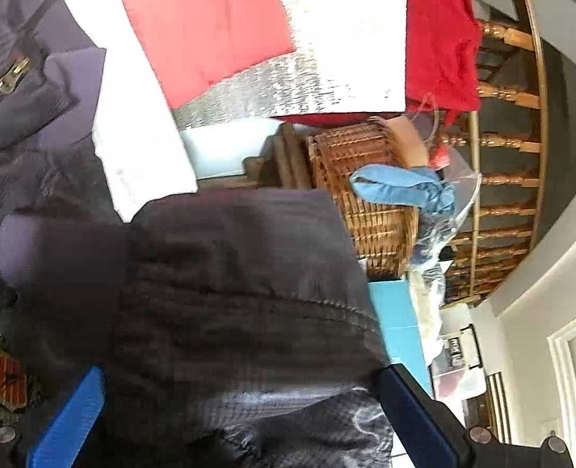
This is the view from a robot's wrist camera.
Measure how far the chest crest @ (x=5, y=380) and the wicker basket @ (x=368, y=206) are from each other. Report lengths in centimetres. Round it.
Roughly 70 cm.
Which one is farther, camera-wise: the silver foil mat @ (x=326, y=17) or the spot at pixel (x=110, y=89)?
The silver foil mat @ (x=326, y=17).
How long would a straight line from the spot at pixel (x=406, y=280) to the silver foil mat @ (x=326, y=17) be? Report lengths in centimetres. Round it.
Roughly 70 cm.
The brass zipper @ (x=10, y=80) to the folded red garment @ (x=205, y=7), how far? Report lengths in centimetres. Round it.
Roughly 50 cm.
